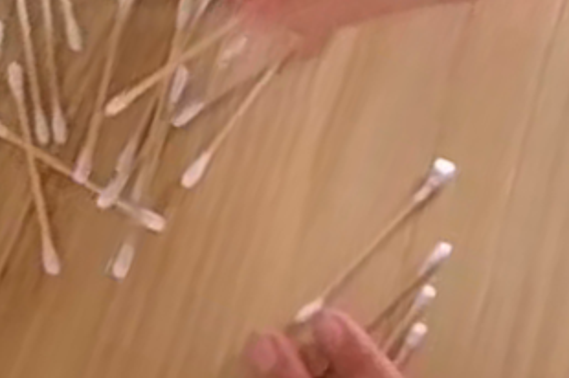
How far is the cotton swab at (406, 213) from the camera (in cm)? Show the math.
Edge pixels: (450, 160), (304, 323)
Actual size ≈ 7.0 cm
Size in the image = √((450 - 304)² + (323 - 160)²) = 219 px
Focal length ≈ 1390 px
Distance = focal length · actual size / size in the image = 1390 · 7.0 / 219 = 44.4 cm
